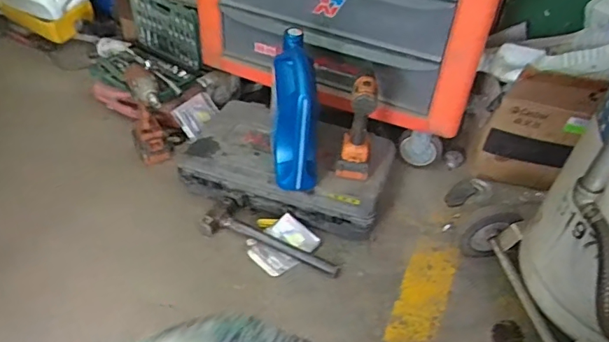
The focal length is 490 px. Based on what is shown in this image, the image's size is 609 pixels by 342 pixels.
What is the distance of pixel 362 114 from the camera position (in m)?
1.081

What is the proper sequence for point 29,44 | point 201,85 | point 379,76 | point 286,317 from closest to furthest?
point 286,317 → point 379,76 → point 201,85 → point 29,44

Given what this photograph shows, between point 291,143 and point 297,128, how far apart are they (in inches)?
1.97

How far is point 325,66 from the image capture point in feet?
4.181

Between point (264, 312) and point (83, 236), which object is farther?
point (83, 236)

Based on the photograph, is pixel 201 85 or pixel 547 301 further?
pixel 201 85

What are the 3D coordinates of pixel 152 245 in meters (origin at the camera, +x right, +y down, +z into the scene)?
(-0.346, 0.169, 1.125)

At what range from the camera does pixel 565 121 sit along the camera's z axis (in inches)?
42.21

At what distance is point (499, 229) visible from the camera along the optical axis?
1.074 metres

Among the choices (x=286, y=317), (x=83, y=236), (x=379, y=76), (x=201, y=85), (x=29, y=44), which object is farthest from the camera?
(x=29, y=44)

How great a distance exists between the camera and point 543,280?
0.899 metres

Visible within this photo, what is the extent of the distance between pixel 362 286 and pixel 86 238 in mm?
635

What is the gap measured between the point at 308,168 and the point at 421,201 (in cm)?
37.5

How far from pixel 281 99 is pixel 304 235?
325 millimetres

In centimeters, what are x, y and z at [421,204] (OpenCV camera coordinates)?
(31.2, 9.0, 130.6)

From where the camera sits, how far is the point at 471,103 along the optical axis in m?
1.255

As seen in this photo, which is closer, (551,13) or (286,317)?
(286,317)

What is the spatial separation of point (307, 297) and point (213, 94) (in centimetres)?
68.6

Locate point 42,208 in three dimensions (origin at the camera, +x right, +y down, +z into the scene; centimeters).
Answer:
(-62.3, 8.8, 118.0)

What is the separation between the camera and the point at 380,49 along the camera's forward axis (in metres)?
1.197

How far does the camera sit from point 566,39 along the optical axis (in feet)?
4.001

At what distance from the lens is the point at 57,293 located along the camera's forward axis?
101.8 centimetres

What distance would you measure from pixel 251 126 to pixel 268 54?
197 mm
